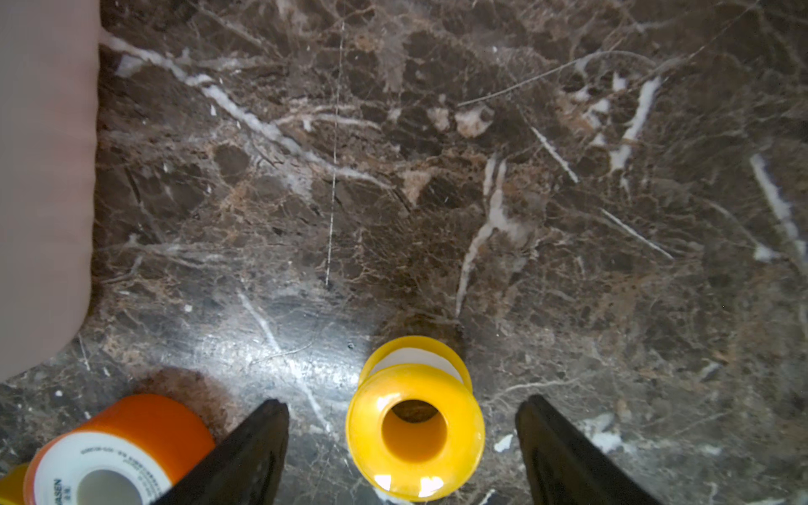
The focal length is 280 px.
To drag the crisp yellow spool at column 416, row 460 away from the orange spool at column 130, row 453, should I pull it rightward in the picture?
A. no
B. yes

B.

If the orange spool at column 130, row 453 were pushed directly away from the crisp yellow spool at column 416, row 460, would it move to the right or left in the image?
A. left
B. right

A.

